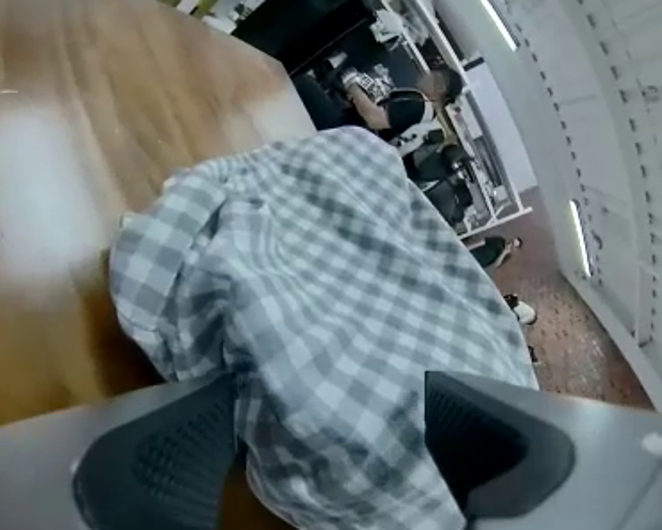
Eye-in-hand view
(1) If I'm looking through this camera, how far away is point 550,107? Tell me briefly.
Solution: Roughly 9.4 feet from the viewpoint.
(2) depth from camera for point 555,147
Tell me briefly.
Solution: The depth is 10.2 feet.
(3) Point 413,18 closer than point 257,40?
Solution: Nope.
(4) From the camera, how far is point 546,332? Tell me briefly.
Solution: It's roughly 10.9 feet from the lens.
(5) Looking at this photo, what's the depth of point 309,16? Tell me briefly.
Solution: Roughly 3.8 feet.
